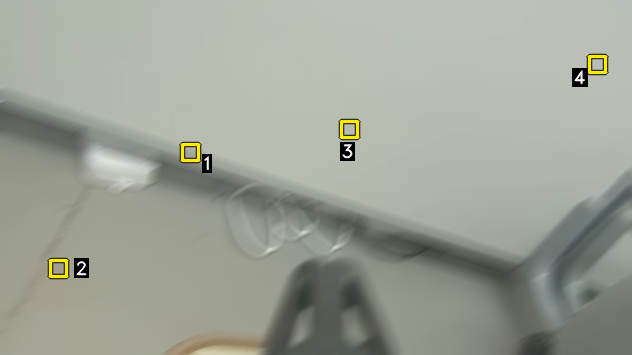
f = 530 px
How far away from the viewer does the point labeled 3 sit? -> Roughly 29.2 in.
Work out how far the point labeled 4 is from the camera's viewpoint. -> Its depth is about 27.3 in.
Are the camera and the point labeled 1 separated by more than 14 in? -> Yes
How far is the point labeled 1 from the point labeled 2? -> Roughly 9.2 in in a straight line.
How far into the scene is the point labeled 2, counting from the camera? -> I'd estimate 24.2 in.
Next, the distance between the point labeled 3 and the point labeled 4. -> I'd say 13.2 in.
